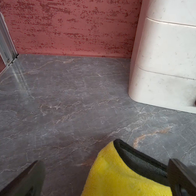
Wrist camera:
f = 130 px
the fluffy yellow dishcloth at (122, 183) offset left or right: 2 cm right.
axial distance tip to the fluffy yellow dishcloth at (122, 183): 3 cm.
